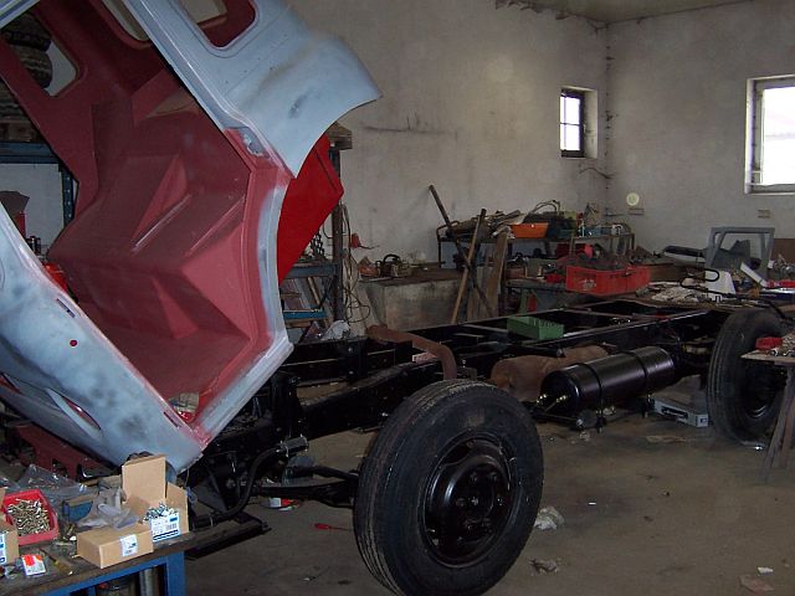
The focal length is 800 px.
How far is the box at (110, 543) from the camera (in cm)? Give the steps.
Opposite edges: (76, 551), (152, 539)
Real span ~ 17.7 cm
Apparent span = sqrt((152 - 76)**2 + (551 - 539)**2) = 77 px
Depth = focal length * real span / apparent span = 800 * 17.7 / 77 = 183.9 cm
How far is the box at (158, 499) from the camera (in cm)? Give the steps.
Opposite edges: (131, 457), (183, 535)
Real span ~ 22.7 cm
Apparent span = sqrt((183 - 131)**2 + (535 - 457)**2) = 94 px
Depth = focal length * real span / apparent span = 800 * 22.7 / 94 = 193.2 cm
